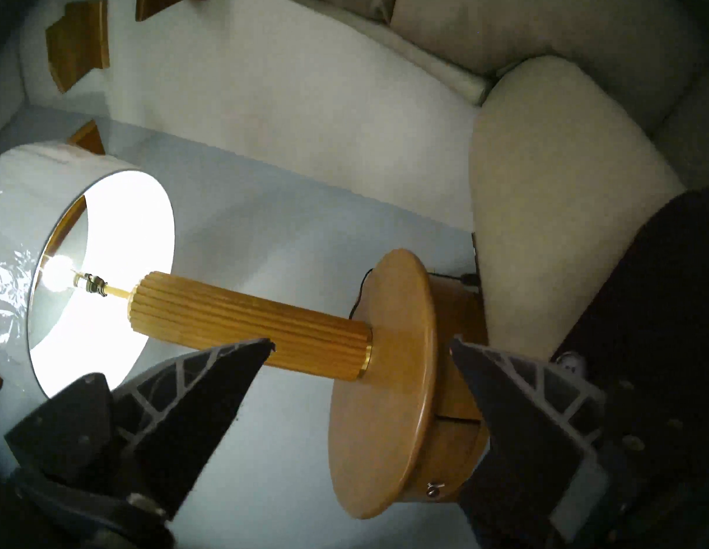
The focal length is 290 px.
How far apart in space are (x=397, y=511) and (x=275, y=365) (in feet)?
2.116

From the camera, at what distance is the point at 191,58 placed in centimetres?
83.3

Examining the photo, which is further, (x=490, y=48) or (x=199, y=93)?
(x=199, y=93)

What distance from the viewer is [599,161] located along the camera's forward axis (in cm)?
15.8

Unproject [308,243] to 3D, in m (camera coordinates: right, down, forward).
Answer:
(-0.176, -0.121, 1.082)

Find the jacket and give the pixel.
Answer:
(675,305)

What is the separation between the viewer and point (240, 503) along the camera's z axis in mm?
652

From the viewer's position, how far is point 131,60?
0.826 metres

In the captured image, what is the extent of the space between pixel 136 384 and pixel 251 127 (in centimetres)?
121.2

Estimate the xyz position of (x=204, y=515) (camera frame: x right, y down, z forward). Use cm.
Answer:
(-38.6, 62.4, 61.0)

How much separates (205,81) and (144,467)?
1234mm

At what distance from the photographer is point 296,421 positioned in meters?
0.787

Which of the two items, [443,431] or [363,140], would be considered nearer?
[443,431]

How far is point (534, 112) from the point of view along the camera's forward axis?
228 millimetres

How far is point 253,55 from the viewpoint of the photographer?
81.9 cm

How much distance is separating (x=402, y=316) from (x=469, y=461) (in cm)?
22.7

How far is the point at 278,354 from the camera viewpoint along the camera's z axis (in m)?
0.490

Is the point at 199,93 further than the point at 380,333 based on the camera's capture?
Yes
